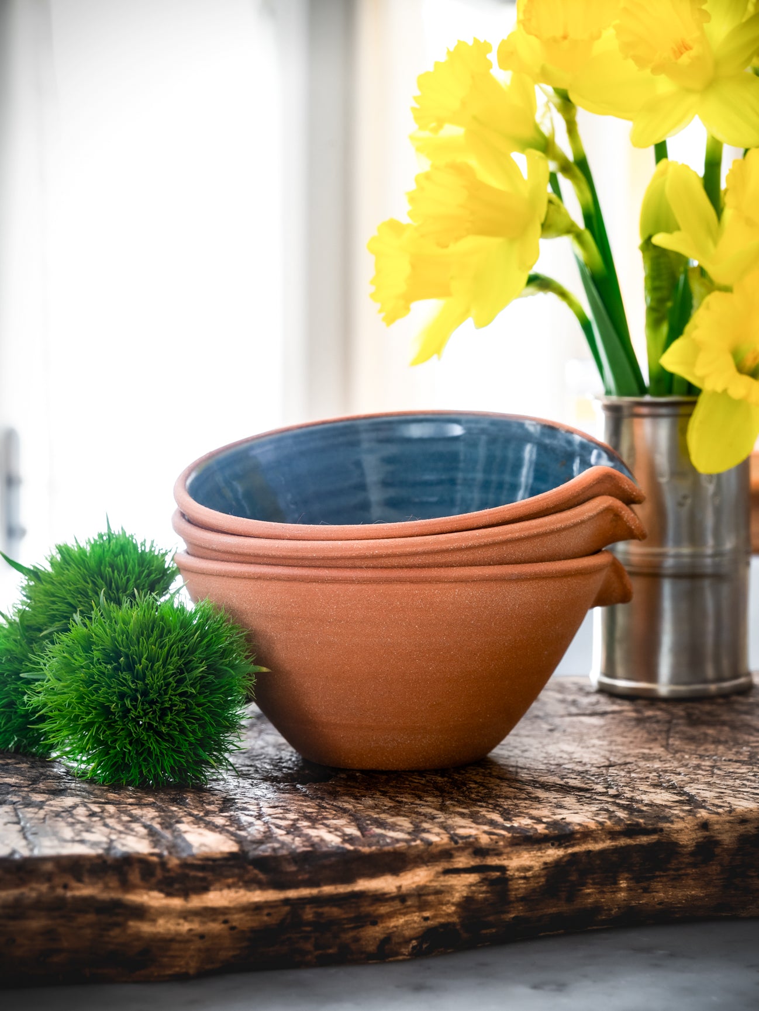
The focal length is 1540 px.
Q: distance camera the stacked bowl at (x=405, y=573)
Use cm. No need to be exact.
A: 50 centimeters
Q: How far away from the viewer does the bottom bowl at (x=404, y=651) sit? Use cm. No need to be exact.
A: 51 centimeters
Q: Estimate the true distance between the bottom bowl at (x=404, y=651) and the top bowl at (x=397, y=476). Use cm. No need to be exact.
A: 14 centimeters
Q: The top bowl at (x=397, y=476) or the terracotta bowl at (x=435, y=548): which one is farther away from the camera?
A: the top bowl
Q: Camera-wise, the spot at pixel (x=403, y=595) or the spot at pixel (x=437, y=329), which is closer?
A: the spot at pixel (x=403, y=595)
